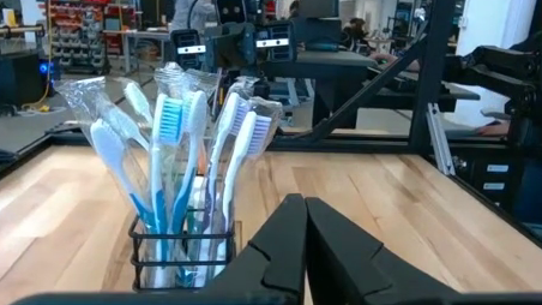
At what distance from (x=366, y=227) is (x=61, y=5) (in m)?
4.214

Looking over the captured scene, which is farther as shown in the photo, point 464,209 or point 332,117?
point 332,117

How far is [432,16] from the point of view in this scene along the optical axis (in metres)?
0.684

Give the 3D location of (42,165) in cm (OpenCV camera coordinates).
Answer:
(-35.7, 2.0, 60.0)

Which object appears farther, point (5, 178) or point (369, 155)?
point (369, 155)

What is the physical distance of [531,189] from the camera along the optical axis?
2.747ft

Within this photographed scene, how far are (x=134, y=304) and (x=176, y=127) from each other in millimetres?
209

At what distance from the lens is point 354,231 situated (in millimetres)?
82

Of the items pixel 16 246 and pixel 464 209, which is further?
pixel 464 209

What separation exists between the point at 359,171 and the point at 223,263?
418mm

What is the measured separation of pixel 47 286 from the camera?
1.144 ft

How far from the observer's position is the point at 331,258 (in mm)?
75

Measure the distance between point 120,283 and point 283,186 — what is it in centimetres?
28.7

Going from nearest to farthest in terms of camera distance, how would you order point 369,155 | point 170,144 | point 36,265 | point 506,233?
point 170,144, point 36,265, point 506,233, point 369,155

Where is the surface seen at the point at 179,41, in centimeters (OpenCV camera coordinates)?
(-14.1, -17.0, 59.0)

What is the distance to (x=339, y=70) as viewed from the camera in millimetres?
1085

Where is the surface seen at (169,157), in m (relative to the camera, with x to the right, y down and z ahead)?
(-0.063, 0.003, 0.243)

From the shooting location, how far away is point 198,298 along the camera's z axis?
0.036 m

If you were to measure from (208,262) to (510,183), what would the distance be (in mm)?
747

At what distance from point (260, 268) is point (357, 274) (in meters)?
0.016

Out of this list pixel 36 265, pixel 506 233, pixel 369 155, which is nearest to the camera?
pixel 36 265

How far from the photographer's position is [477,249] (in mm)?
454

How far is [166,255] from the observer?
0.284m
